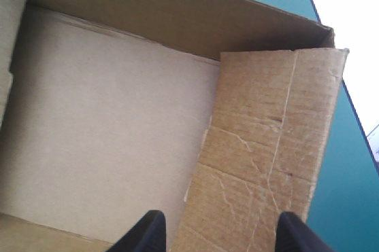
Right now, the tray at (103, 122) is 20.3 cm from the gripper tips.
